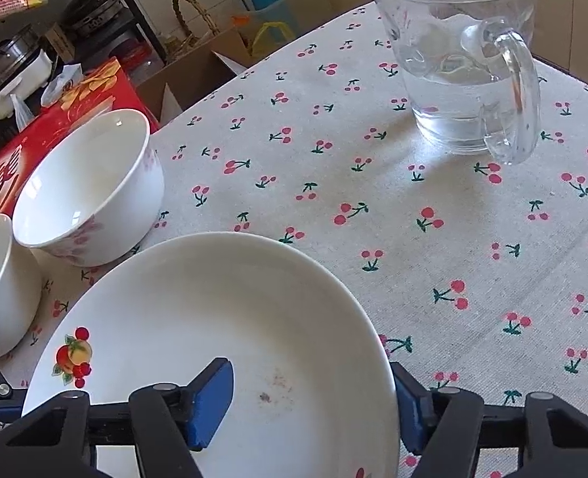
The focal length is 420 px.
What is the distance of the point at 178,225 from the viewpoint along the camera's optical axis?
0.839ft

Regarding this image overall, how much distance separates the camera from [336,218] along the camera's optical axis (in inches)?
8.59

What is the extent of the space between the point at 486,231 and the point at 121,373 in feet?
0.60

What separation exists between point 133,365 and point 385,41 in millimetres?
285

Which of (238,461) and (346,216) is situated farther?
(346,216)

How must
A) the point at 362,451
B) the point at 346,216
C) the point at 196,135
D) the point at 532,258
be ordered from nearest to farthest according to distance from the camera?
1. the point at 362,451
2. the point at 532,258
3. the point at 346,216
4. the point at 196,135

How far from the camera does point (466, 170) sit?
0.687ft

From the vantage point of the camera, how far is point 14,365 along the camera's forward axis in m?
0.24

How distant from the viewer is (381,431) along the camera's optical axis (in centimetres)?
11.1

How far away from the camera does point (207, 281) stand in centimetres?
17.5

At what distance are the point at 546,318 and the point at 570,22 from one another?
946mm

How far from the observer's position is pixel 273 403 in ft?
0.49

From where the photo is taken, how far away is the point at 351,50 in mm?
306

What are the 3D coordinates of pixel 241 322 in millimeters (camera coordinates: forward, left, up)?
(169, 21, -34)

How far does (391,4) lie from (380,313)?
136 millimetres

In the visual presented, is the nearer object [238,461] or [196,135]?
[238,461]

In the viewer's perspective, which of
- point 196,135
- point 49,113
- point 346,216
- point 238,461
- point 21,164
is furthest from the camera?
point 49,113

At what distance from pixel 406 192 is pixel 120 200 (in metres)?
0.15

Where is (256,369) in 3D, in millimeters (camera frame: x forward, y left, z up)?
(160, 15, -51)

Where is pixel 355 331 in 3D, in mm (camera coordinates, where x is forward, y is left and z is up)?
(136, -20, -30)

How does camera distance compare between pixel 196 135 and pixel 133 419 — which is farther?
pixel 196 135

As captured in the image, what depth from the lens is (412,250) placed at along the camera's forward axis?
19.3 centimetres

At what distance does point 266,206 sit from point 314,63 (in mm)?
142
